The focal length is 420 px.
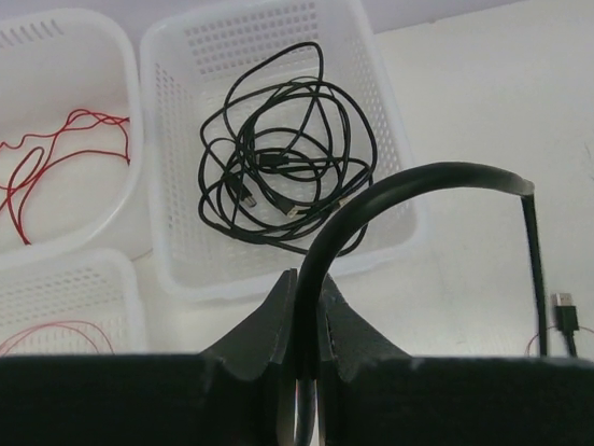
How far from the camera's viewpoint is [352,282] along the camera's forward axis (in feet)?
1.579

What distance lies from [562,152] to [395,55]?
9.92 inches

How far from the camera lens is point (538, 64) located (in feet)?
1.822

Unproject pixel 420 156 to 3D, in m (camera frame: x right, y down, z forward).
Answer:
(0.155, -0.083, 0.527)

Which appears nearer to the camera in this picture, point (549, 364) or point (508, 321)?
point (549, 364)

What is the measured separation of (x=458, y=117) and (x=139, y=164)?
392 mm

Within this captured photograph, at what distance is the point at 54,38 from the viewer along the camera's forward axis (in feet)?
1.591

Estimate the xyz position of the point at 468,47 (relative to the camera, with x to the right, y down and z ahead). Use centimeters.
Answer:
(23.7, -24.2, 57.6)

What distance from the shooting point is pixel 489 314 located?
45.2 centimetres

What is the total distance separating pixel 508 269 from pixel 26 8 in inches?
23.87

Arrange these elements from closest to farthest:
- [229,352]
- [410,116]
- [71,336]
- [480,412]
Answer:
[480,412] < [229,352] < [71,336] < [410,116]

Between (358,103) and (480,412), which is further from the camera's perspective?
(358,103)

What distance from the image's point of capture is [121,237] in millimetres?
421

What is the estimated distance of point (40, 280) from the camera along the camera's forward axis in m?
0.422

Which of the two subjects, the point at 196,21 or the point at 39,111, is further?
the point at 39,111

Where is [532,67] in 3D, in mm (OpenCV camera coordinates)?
(315, -209, 554)

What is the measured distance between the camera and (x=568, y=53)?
55.5 cm

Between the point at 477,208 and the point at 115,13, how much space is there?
48.1 centimetres

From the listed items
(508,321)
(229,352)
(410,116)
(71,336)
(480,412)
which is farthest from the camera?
(410,116)

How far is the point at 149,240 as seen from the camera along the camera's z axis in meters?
0.488

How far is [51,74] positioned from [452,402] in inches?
24.48

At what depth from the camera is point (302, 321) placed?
11.3 cm

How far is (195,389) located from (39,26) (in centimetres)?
56.5
